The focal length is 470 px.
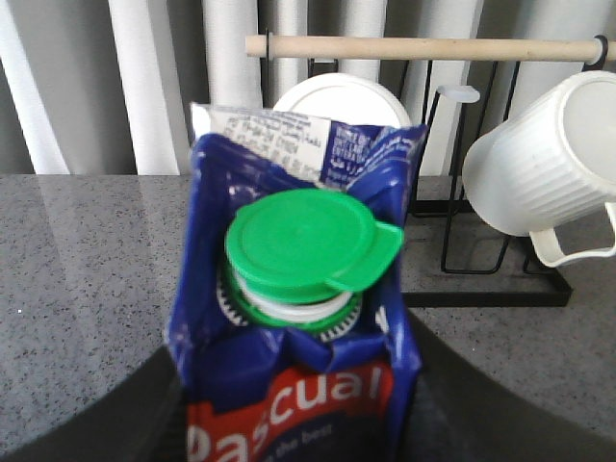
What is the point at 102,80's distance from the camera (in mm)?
475

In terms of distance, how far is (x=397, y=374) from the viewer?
8.5cm

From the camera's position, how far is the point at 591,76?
0.27 metres

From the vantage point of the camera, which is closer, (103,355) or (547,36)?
(103,355)

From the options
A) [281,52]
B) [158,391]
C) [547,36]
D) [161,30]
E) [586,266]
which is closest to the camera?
[158,391]

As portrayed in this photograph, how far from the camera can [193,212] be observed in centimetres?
9.0

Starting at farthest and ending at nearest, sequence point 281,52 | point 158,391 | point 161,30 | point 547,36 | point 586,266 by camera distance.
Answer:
point 547,36 > point 161,30 > point 586,266 > point 281,52 > point 158,391

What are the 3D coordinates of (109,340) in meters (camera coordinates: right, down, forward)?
(-0.133, 0.087, 0.317)

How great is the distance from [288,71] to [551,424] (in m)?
0.41

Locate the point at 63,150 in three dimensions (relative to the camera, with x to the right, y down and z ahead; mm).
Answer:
(-249, -60, 482)

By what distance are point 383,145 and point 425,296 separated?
262 mm

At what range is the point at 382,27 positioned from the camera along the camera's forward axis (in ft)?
1.44

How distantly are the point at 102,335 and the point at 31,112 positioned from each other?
261mm

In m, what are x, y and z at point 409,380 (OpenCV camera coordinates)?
(0.018, 0.030, 0.082)

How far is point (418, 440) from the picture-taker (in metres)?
0.08

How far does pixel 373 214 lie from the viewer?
0.10m

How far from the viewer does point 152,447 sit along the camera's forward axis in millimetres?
63

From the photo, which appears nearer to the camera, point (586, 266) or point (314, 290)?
point (314, 290)

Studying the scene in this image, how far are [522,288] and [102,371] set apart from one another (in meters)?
0.30

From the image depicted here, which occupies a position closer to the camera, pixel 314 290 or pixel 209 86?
pixel 314 290

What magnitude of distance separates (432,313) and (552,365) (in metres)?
0.08

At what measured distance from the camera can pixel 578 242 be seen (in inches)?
16.90

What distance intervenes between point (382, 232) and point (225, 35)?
1.285ft
